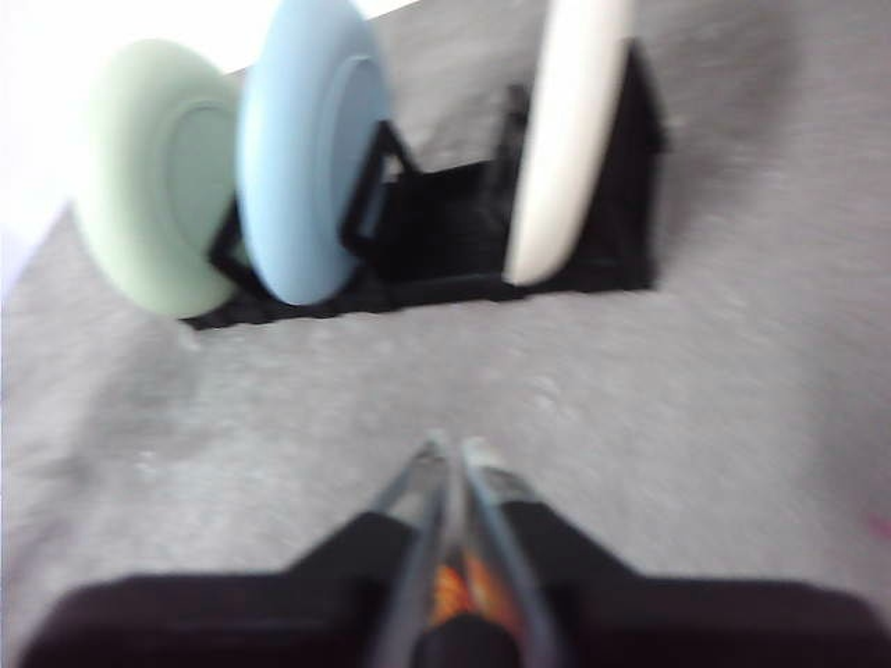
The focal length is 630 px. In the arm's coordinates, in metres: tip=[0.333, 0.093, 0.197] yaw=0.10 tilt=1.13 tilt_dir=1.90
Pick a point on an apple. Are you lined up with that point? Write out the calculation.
Apple: at (458, 592)
Spot straight below the gripper: (643, 661)
Error right in the image ≈ -0.085 m
Error up in the image ≈ 0.039 m
Image right, in the arm's axes = (cos(yaw), sin(yaw)) = (cos(0.10), sin(0.10)) = (0.995, 0.100)
Image up, in the arm's axes = (-sin(yaw), cos(yaw)) = (-0.100, 0.995)
Move = error right * image right + error up * image up = -0.085 * (0.995, 0.100) + 0.039 * (-0.100, 0.995) = (-0.088, 0.030) m
New position = tip + move = (0.333, 0.093) + (-0.088, 0.030) = (0.245, 0.123) m
Length of the move = sqrt((-0.088)^2 + 0.030^2) = 0.093 m
Lined up (within 0.02 m)? 0.093 >= 0.02, so no
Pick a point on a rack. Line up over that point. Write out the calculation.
Rack: at (446, 224)
Spot straight below the gripper: (643, 661)
Error right in the image ≈ -0.084 m
Error up in the image ≈ 0.296 m
Image right, in the arm's axes = (cos(yaw), sin(yaw)) = (cos(0.10), sin(0.10)) = (0.995, 0.100)
Image up, in the arm's axes = (-sin(yaw), cos(yaw)) = (-0.100, 0.995)
Move = error right * image right + error up * image up = -0.084 * (0.995, 0.100) + 0.296 * (-0.100, 0.995) = (-0.113, 0.286) m
New position = tip + move = (0.333, 0.093) + (-0.113, 0.286) = (0.220, 0.379) m
Length of the move = sqrt((-0.113)^2 + 0.286^2) = 0.308 m
Already lined up (within 0.02 m)? 0.308 >= 0.02, so no
